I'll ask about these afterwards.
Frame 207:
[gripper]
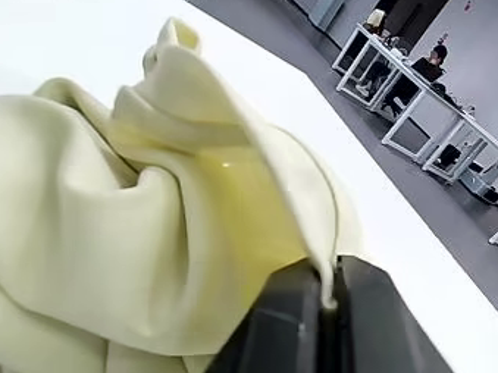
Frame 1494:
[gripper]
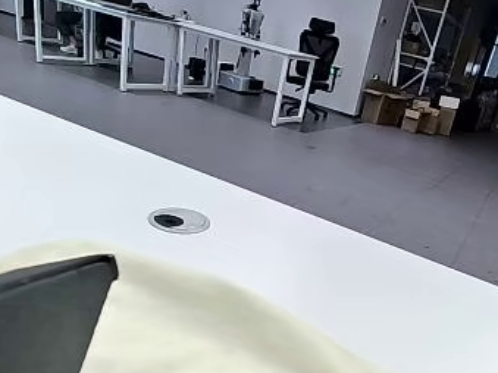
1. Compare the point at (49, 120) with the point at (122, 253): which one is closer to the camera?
point at (122, 253)
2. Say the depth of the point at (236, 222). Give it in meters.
0.48
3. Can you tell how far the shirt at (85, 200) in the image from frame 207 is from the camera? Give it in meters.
0.11
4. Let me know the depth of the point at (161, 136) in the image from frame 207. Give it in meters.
0.13
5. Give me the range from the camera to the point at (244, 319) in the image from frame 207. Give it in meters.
0.07
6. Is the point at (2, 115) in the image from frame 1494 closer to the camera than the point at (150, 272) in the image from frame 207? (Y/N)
N
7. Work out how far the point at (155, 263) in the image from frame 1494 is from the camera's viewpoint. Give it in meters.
0.37
